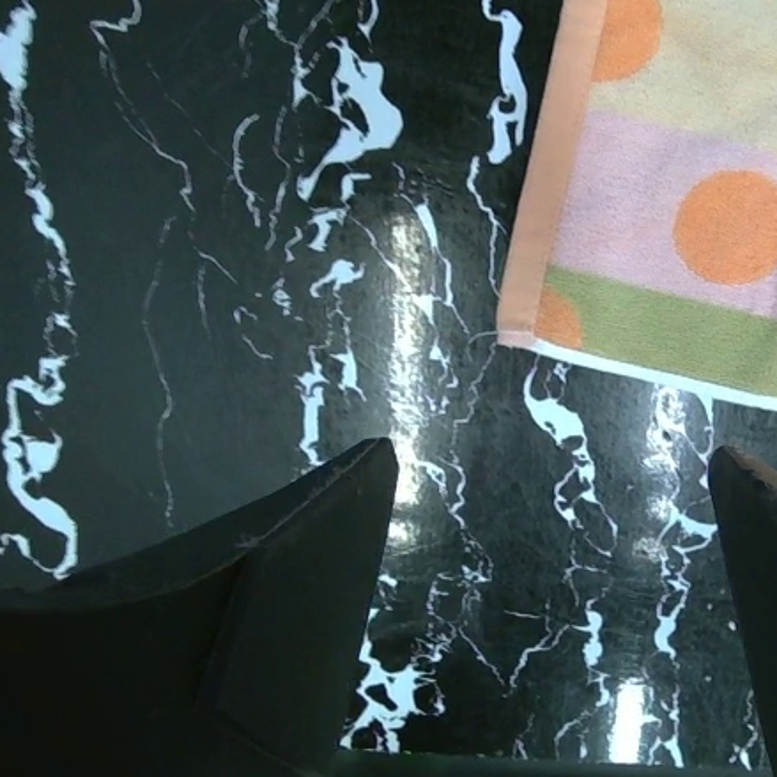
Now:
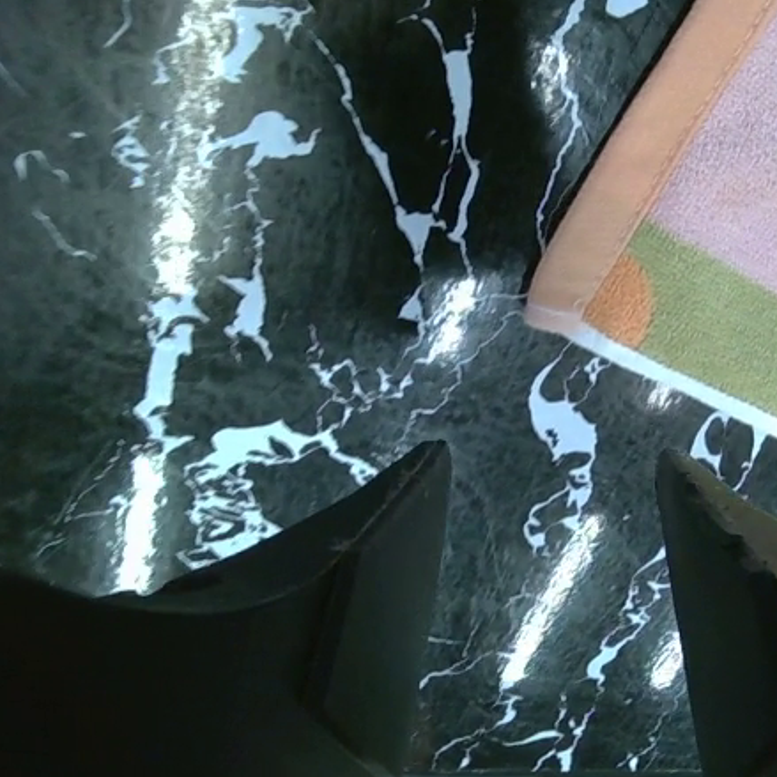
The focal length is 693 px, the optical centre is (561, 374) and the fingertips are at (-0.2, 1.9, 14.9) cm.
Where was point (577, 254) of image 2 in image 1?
[516, 295]
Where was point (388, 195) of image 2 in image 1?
[406, 289]
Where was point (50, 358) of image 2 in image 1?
[258, 420]
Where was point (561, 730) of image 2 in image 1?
[657, 713]
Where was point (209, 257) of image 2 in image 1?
[324, 345]
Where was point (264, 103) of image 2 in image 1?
[337, 257]
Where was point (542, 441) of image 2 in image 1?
[544, 431]
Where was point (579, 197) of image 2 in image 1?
[508, 262]
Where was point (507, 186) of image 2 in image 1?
[467, 267]
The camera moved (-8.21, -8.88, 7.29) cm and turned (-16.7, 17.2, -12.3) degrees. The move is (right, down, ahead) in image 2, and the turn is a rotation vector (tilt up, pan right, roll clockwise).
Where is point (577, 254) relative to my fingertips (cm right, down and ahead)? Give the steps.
Same point in image 1: (516, 295)
Lens distortion: small
Corrected for the turn = (516, 295) rotated by (16.7, -17.2, 12.3) degrees = (328, 30)
Parallax in x = 328 - 577 = -249 px
Pixels from centre = 328 - 561 = -233 px
Depth = (focal length · move right - pixels from centre · move ahead) / parallax = (693 · (-8.21) - (-233) · 7.29) / (-249) = (-5689.53 - (-1698.57)) / (-249) = -3990.96 / (-249) = 16.0 cm
Right of the camera = (x - centre x) · depth / focal length = (577 - 561) · 16.0 / 693 = 0.4 cm
Down from the camera = (y - centre y) · depth / focal length = (254 - 374) · 16.0 / 693 = -2.8 cm
Offset = (right, down, depth) - fingertips = (0.4, -2.8, 16.0) - (-0.2, 1.9, 14.9) = (0.6, -4.7, 1.1) cm
If I closed now, would that point be between the fingertips? no
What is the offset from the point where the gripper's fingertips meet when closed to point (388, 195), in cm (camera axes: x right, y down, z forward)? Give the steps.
Same point in image 1: (406, 289)
Lens distortion: small
Corrected for the turn = (406, 289) rotated by (16.7, -17.2, 12.3) degrees = (188, -22)
Parallax in y = -22 - 195 = -217 px
Pixels from centre = -22 - 374 = -396 px
Depth = (focal length · move down - pixels from centre · move ahead) / parallax = (693 · (-8.88) - (-396) · 7.29) / (-217) = (-6153.84 - (-2886.84)) / (-217) = -3267 / (-217) = 15.1 cm
Right of the camera = (x - centre x) · depth / focal length = (388 - 561) · 15.1 / 693 = -3.8 cm
Down from the camera = (y - centre y) · depth / focal length = (195 - 374) · 15.1 / 693 = -3.9 cm
Offset = (right, down, depth) - fingertips = (-3.8, -3.9, 15.1) - (-0.2, 1.9, 14.9) = (-3.6, -5.8, 0.2) cm
If I closed now, would that point be between the fingertips? no
